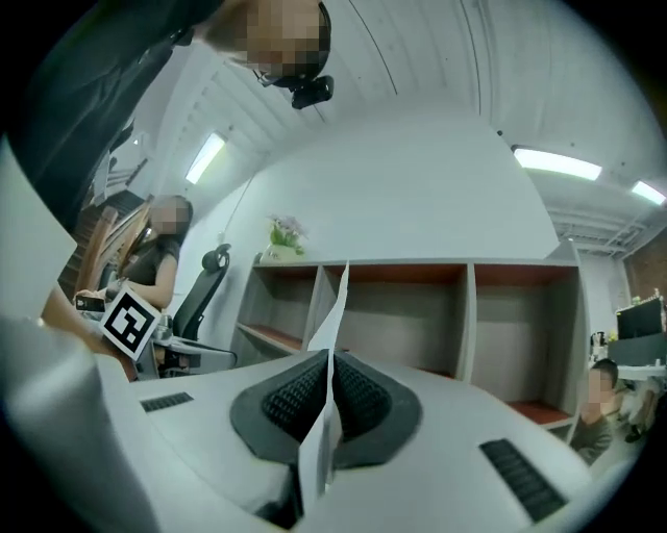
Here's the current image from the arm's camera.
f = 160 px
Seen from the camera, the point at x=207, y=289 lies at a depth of 718 mm.
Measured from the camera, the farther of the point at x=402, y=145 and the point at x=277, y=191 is the point at x=277, y=191.
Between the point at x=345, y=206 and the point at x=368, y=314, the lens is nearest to the point at x=368, y=314.
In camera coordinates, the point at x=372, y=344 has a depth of 380 mm.
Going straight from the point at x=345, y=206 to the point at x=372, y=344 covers 505 mm.
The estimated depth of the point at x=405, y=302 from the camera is 378 mm.
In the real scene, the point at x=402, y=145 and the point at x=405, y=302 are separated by 722 mm, point to point.
